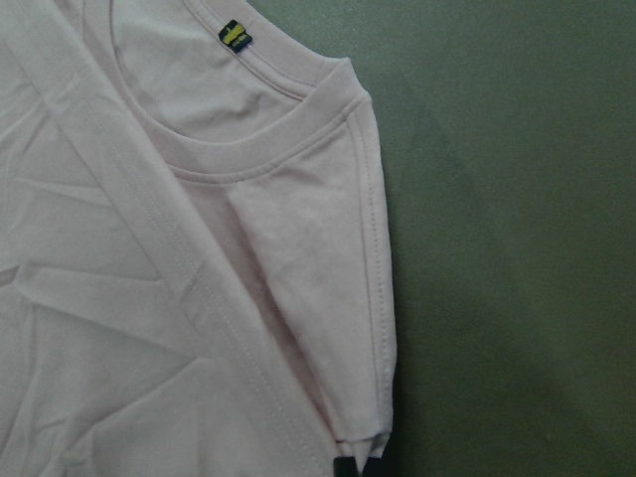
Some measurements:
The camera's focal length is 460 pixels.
Where in the image do you see any hem, and how far from the camera (in millimetres)?
Answer: (x=383, y=329), 184 mm
If I'm looking through this camera, how far away is the spot at pixel (x=51, y=274)? Roughly is fine.
Answer: I'd say 236 mm.
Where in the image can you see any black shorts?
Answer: The camera can't see the black shorts from here.
